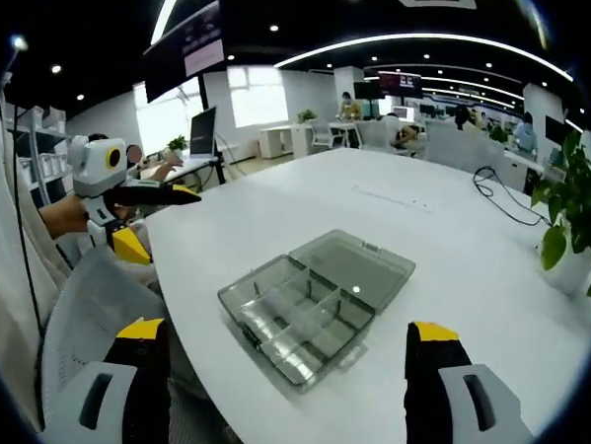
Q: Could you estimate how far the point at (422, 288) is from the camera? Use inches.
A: approx. 10.3 inches
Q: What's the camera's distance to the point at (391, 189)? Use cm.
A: approx. 59.9 centimetres
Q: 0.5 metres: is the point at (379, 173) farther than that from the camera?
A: yes
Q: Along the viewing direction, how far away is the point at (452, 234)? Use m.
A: approx. 0.363 metres
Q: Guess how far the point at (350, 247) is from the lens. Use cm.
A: approx. 33.6 centimetres
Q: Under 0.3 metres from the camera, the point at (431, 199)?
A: no
